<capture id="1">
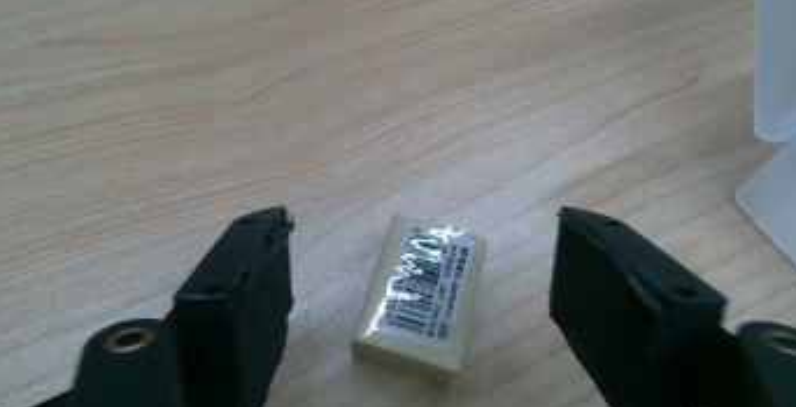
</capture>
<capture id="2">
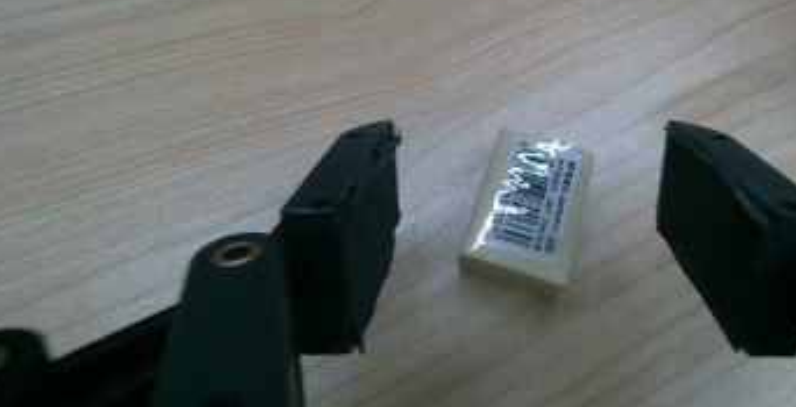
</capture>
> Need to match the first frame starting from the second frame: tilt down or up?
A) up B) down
A
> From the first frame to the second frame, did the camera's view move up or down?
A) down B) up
A
